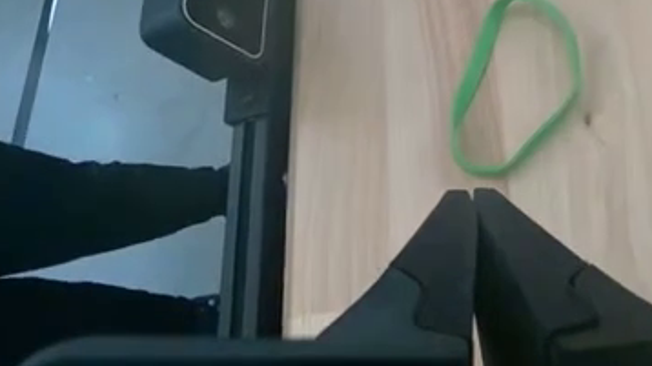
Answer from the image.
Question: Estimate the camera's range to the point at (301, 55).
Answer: About 26.9 cm.

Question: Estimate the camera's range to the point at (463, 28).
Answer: About 22.3 cm.

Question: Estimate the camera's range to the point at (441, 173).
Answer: About 21.2 cm.

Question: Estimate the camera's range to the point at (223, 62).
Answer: About 25.4 cm.

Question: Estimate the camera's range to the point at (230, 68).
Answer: About 25.8 cm.

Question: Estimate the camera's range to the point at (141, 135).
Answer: About 165.5 cm.

